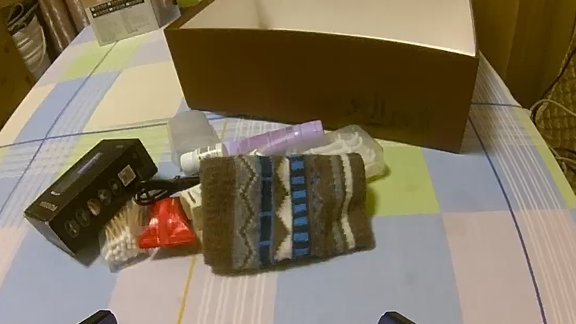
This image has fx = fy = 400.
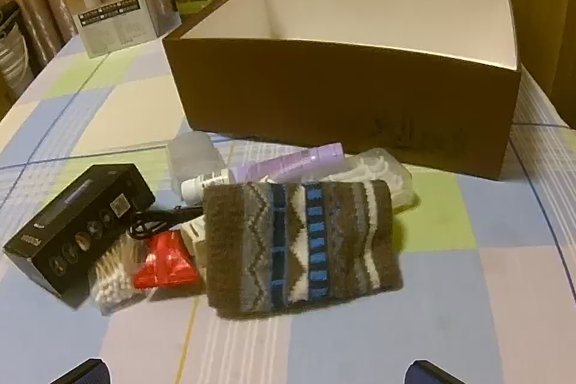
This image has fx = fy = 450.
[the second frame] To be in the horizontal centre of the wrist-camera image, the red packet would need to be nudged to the right.
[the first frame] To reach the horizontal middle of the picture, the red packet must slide right.
